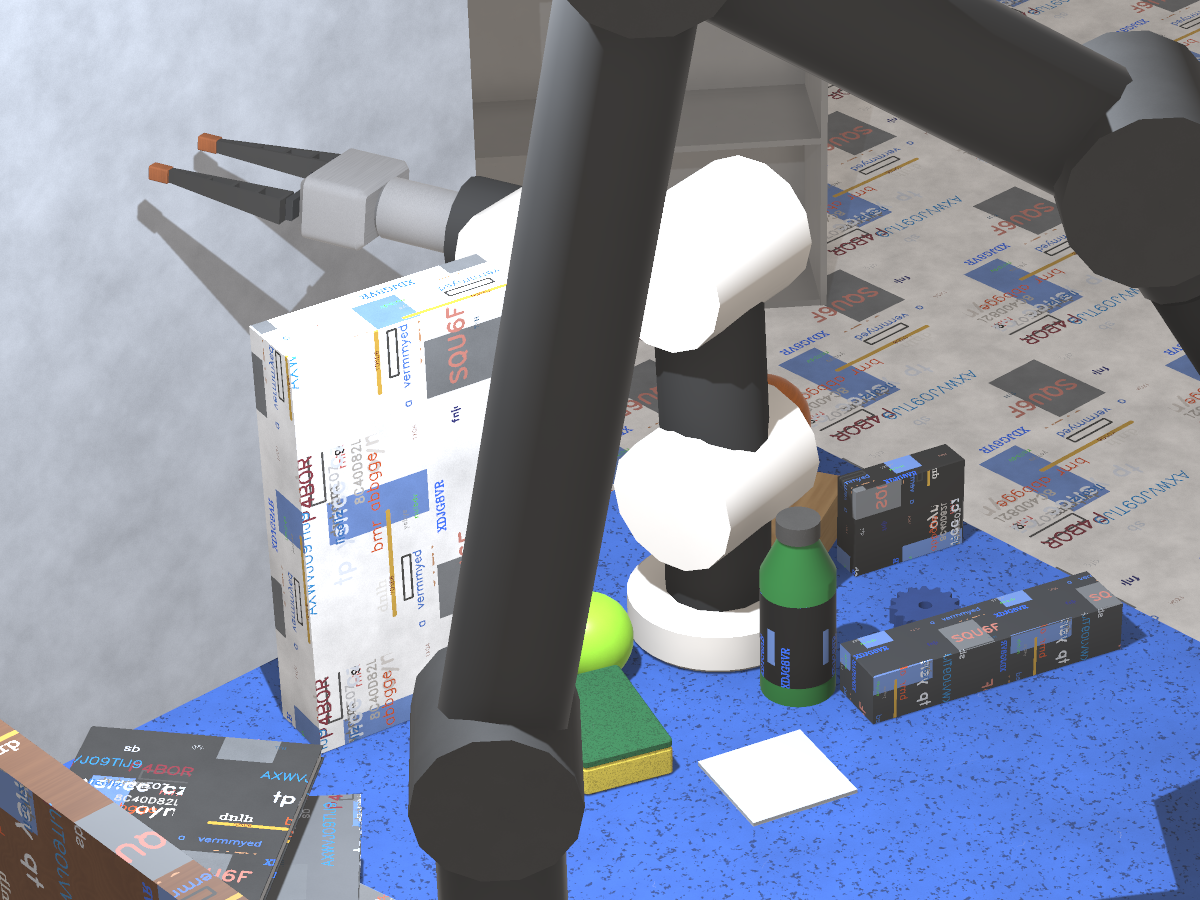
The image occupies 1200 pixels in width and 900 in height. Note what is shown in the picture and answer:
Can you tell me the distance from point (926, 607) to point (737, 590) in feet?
0.48

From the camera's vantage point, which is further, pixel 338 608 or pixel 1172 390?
pixel 1172 390

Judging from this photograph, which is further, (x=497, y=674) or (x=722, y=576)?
(x=722, y=576)

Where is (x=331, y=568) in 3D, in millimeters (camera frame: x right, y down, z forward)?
(-175, 77, 2370)

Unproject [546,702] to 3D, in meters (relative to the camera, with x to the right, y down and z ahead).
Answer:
(-0.030, 0.142, 2.042)

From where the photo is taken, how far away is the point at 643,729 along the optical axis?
2.40m

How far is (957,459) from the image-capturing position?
260.2 centimetres

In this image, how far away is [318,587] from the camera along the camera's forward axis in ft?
7.78

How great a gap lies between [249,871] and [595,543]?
0.34 m

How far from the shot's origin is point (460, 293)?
2347 millimetres

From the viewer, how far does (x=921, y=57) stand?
1845 millimetres

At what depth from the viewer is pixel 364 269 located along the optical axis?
294.4cm

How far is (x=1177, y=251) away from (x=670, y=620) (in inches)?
27.31

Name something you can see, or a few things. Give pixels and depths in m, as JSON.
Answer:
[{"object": "bottle", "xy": [798, 613], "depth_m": 2.428}, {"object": "box", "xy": [980, 647], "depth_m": 2.457}]

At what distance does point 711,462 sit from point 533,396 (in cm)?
50.4

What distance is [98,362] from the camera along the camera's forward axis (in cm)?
278.7

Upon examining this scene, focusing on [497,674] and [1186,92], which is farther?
[497,674]

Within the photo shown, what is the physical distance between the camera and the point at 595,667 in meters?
2.47
